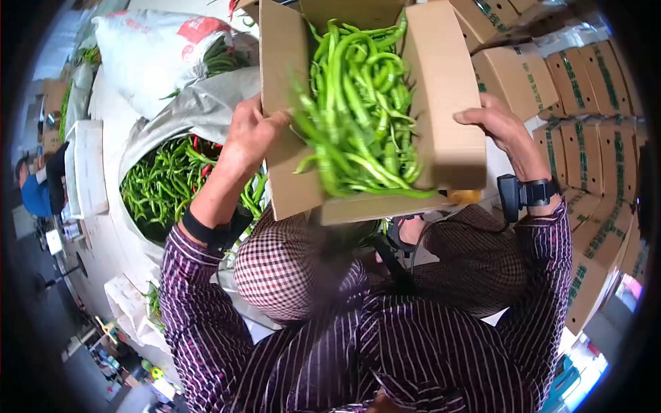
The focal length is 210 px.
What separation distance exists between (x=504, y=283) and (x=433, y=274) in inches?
6.72

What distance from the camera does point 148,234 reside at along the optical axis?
1.708 feet

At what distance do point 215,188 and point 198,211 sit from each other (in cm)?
3.7

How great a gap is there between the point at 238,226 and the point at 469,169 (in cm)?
35.9

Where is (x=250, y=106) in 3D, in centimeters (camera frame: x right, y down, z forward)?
(-9.7, -10.5, 22.3)

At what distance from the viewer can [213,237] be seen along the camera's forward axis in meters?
0.230

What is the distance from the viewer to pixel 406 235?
563 mm

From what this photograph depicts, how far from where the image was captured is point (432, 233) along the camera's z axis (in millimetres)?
451

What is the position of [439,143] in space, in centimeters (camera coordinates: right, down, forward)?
(17.1, -8.2, 30.0)

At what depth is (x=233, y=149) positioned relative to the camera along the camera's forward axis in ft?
0.694

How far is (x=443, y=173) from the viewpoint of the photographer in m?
0.299

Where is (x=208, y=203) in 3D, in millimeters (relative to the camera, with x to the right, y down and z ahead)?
(-139, 10, 211)

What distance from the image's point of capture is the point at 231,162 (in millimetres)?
213

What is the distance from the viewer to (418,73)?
295mm

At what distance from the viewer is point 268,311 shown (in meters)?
0.229
